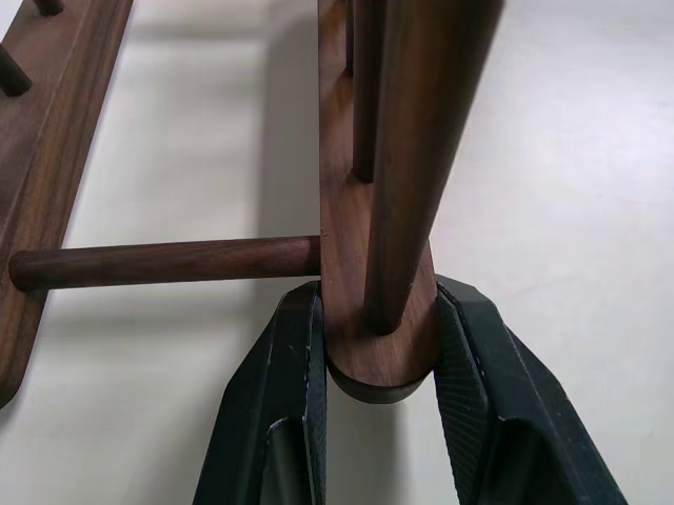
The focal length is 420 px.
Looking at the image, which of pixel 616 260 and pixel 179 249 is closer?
pixel 179 249

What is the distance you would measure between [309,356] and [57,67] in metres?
0.143

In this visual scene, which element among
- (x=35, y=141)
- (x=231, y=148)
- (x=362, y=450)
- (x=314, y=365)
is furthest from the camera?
(x=231, y=148)

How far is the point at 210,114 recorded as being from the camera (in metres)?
0.162

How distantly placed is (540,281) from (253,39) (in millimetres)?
160

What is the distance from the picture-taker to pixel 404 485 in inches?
3.69

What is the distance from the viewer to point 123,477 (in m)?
0.096

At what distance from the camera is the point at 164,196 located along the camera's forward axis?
139 mm

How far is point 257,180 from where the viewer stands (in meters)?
0.145

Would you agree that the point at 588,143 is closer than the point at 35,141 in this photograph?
No

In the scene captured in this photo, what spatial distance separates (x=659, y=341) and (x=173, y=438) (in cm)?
13.1

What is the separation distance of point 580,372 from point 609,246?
0.045 metres

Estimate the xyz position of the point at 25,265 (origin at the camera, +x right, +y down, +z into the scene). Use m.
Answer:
(-0.080, 0.003, 0.105)

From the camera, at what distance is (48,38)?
150 mm

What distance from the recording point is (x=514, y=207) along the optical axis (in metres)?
0.137

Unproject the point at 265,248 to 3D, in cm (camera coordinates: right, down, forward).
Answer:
(-1.7, -0.1, 10.1)

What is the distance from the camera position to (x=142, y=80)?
0.570 ft

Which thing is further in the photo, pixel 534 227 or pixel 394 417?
pixel 534 227

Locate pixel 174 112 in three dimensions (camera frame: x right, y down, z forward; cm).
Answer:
(-6.4, -5.6, 16.2)

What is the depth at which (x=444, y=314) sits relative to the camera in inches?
3.14

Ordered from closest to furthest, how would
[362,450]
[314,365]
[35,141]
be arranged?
[314,365]
[362,450]
[35,141]

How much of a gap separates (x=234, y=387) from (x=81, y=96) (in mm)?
137

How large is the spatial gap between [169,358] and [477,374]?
0.258 ft
